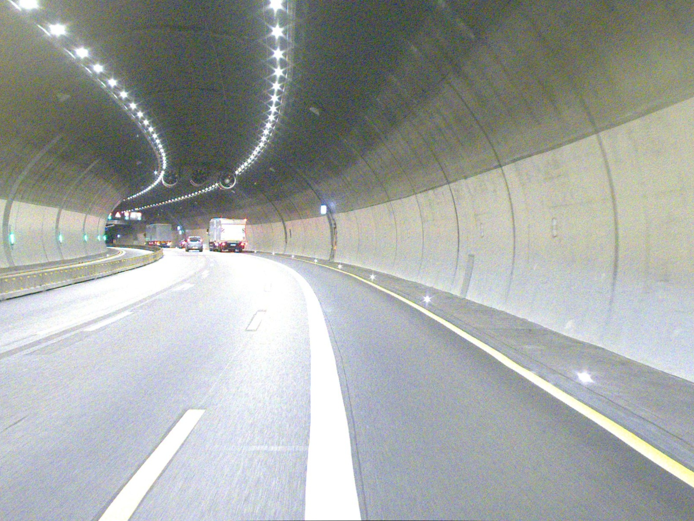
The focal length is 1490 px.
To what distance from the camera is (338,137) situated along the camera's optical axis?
67.0 m

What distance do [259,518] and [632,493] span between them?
8.15 ft

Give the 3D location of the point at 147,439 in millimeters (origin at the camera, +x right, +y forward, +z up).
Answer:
(-1514, 11319, -1350)

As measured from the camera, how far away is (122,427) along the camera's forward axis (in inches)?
476

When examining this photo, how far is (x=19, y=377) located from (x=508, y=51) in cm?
1089

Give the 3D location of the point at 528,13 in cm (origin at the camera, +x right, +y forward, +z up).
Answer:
(256, 2093, 345)

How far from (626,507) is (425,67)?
25.1 metres

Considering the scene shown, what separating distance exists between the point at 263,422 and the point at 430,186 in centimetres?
3702

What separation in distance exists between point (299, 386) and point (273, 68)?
131 ft

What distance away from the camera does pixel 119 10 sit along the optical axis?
42.6 metres

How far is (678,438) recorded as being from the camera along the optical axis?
11447mm

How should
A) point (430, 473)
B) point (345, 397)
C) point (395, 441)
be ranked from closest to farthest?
point (430, 473) → point (395, 441) → point (345, 397)

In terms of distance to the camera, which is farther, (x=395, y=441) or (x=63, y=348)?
(x=63, y=348)

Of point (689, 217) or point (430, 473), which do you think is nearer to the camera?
point (430, 473)

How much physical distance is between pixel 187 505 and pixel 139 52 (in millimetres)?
44698

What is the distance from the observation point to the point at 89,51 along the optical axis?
49.1 meters

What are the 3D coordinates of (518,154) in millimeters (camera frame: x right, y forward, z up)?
(3393, 29269, 2080)

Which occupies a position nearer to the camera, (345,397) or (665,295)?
(345,397)

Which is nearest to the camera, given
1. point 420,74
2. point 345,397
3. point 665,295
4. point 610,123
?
point 345,397

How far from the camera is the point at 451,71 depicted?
30.6m

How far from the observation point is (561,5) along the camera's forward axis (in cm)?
1899

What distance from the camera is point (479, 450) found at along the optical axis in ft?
36.4

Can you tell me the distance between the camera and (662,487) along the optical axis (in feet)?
31.2
